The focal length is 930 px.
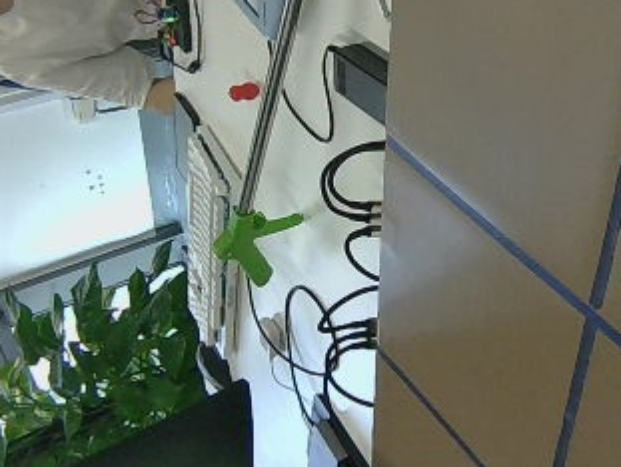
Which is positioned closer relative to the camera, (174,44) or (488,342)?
(488,342)

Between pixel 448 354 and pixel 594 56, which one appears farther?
pixel 448 354

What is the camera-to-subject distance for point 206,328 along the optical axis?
1.56 m

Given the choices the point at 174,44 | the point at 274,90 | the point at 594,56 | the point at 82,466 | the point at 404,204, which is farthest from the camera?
the point at 174,44

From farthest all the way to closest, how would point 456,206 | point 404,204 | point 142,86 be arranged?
point 142,86, point 404,204, point 456,206

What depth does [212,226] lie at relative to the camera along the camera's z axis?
135.3cm

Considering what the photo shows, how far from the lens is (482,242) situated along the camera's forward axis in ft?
2.20

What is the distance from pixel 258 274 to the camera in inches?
45.78

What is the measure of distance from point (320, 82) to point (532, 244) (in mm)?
413

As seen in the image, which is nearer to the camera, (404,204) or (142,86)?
(404,204)

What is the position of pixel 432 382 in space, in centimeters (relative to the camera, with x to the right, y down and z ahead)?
(10.6, 12.9, 81.5)

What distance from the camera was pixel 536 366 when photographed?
0.66 metres

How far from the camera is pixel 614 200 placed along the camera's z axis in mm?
529

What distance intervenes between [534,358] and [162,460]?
1.782 ft

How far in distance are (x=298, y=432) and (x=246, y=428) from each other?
0.29 meters

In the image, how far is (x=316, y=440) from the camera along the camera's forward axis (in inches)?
50.23

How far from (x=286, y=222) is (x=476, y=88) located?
548mm

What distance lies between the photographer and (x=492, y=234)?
655mm

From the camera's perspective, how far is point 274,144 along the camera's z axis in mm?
1151

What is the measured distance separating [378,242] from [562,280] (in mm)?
317

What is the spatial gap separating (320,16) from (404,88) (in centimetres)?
26.0

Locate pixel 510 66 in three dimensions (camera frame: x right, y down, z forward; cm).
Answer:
(12.5, -10.5, 57.1)

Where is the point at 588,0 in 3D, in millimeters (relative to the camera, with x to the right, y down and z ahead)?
(152, -128, 493)
